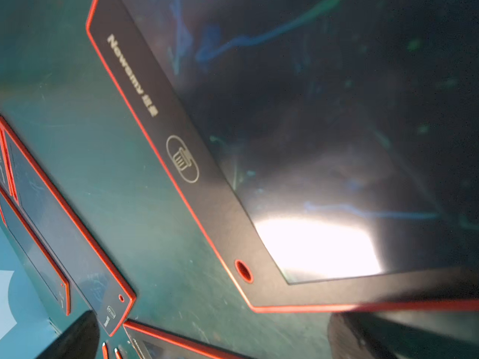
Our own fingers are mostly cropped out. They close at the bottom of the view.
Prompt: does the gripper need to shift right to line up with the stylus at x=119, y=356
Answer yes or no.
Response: no

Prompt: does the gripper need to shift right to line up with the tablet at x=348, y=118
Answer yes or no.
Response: yes

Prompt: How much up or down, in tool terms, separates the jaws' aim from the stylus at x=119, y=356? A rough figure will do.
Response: down: 240 mm

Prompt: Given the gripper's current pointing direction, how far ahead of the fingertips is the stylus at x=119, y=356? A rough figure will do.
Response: 137 mm

